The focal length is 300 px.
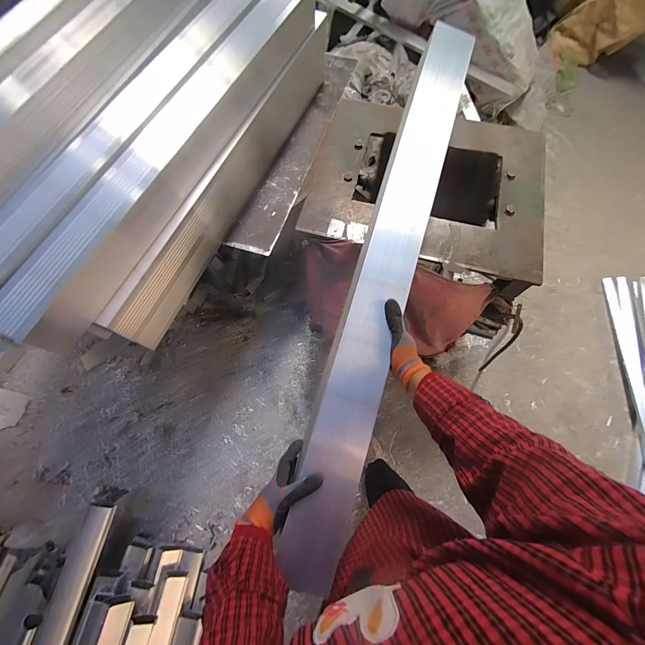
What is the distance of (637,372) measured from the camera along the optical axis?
1276mm

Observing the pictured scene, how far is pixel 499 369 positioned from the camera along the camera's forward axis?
4.399 feet

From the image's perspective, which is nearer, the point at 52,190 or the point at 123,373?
the point at 52,190

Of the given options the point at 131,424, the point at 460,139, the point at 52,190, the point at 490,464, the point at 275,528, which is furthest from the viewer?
the point at 131,424

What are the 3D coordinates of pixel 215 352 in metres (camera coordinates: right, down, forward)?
(-0.483, 0.137, 1.379)

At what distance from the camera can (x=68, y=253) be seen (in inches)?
22.46

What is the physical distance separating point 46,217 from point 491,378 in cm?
154.1

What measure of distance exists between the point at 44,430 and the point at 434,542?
155.5 centimetres

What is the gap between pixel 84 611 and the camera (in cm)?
91.6

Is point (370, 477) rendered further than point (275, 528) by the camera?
Yes

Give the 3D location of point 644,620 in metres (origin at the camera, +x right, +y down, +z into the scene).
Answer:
(0.165, 0.153, 0.156)

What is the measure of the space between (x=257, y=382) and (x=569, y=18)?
9.130 ft

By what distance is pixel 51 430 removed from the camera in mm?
1285

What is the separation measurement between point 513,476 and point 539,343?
4.241 feet

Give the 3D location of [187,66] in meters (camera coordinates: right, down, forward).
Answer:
(-0.341, -0.647, 0.769)

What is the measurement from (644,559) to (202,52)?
1.136 meters

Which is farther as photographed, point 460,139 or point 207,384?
point 207,384

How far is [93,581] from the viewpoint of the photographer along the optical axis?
3.074ft

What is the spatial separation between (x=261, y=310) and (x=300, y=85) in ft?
2.891

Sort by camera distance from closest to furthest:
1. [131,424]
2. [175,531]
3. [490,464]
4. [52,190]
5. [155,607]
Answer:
[490,464], [52,190], [155,607], [175,531], [131,424]

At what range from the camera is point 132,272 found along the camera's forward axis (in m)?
0.669

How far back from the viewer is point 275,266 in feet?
4.623

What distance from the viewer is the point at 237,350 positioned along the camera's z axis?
1384mm
